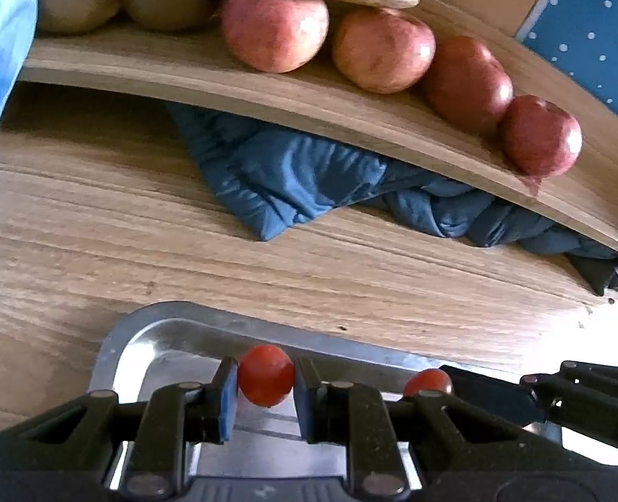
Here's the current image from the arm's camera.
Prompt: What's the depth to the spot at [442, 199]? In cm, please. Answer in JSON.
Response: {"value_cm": 28.4}

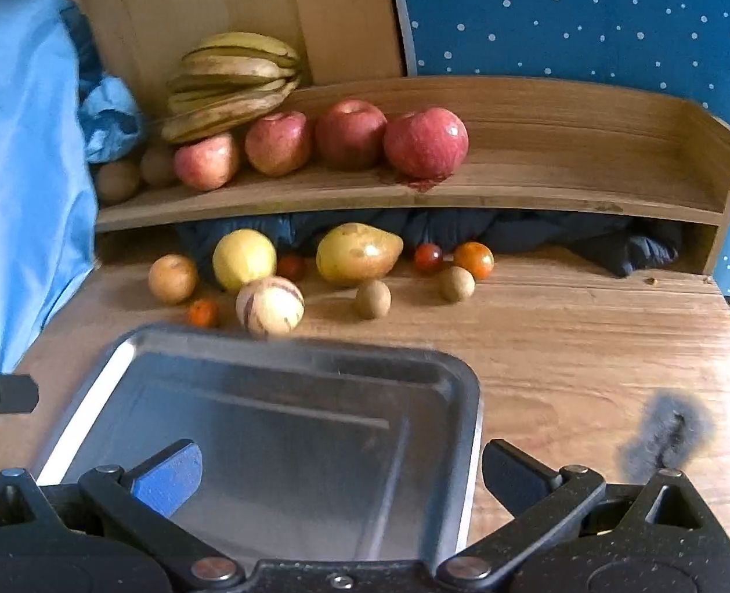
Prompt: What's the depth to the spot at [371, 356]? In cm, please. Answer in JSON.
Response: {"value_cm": 29.0}

